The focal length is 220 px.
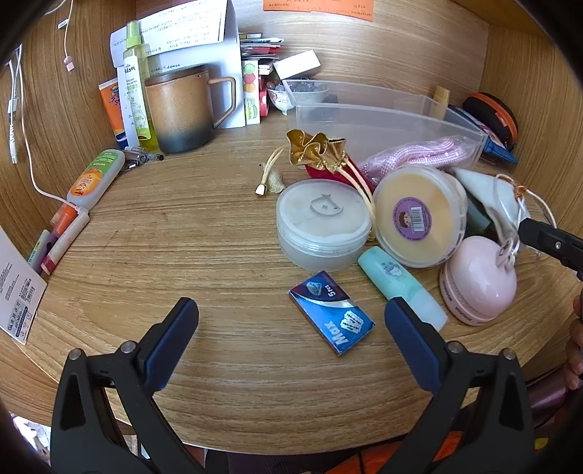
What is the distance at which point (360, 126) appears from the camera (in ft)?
0.631

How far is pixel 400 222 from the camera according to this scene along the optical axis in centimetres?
13.7

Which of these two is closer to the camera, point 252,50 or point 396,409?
point 396,409

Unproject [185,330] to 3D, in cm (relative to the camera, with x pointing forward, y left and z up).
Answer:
(8.9, 4.9, -4.4)

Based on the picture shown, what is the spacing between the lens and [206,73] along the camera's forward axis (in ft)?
0.702

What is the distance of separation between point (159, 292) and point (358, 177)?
0.155m

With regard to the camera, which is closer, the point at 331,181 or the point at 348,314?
the point at 348,314

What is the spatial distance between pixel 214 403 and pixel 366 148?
0.815 ft

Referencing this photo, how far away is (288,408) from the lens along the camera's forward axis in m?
0.086

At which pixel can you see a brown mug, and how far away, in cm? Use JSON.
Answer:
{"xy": [182, 109], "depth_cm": 21.7}

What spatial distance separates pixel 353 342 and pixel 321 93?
0.340 m

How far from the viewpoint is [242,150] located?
264 mm

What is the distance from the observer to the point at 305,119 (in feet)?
0.604

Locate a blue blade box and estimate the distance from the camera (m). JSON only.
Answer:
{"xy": [331, 312], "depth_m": 0.119}

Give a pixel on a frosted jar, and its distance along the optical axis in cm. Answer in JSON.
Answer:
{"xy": [323, 222], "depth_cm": 13.4}

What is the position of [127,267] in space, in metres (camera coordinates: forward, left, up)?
(0.140, 0.128, -0.025)

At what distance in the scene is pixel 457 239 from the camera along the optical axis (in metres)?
0.107

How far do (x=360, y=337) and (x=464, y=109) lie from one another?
0.566 meters

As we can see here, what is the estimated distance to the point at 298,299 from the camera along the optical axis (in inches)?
4.94

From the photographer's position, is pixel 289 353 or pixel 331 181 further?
pixel 331 181
